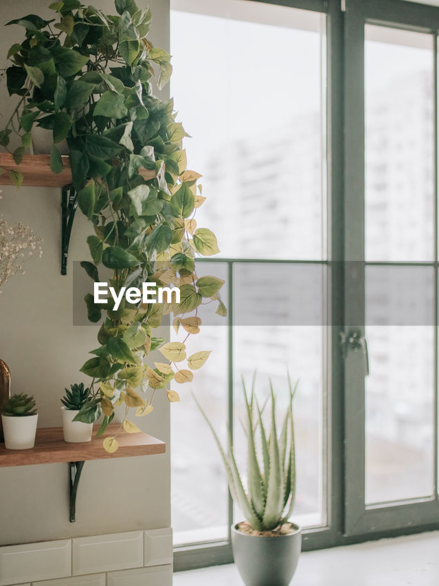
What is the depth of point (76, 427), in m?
1.333
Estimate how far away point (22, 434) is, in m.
1.249
